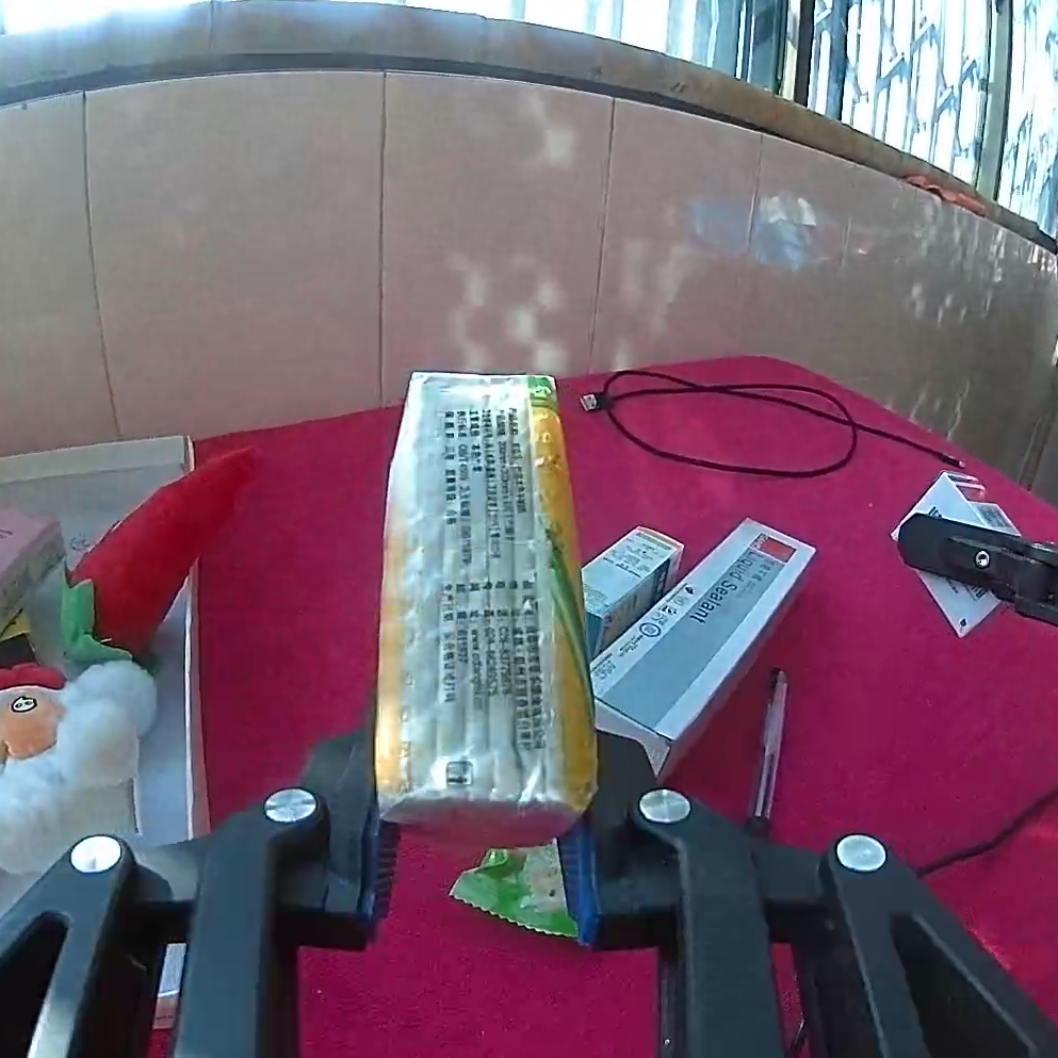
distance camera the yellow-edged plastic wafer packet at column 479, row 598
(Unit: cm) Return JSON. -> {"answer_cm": 9.1}
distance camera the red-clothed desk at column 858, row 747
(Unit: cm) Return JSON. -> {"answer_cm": 23.2}
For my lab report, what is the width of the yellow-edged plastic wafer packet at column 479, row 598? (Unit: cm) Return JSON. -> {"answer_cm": 2.9}
